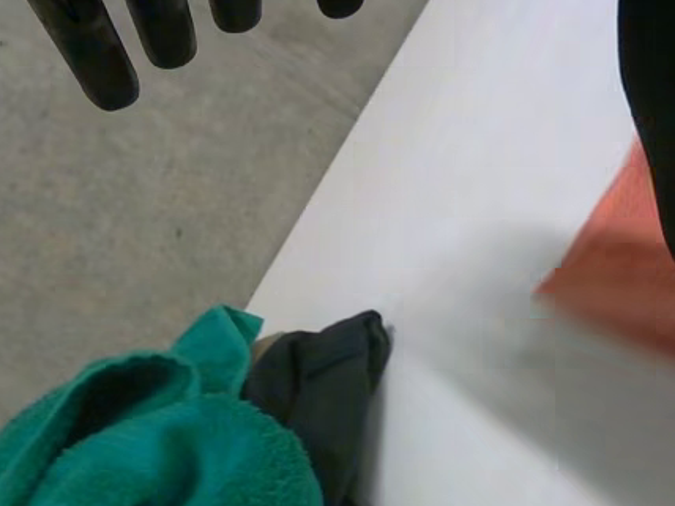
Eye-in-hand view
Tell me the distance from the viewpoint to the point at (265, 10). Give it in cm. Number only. 62.0
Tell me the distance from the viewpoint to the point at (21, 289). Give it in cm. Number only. 59.6
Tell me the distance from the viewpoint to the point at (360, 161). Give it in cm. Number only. 58.2
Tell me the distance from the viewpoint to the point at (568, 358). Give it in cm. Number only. 24.5
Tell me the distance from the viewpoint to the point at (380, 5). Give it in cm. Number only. 65.7
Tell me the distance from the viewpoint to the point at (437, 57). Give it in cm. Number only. 54.4
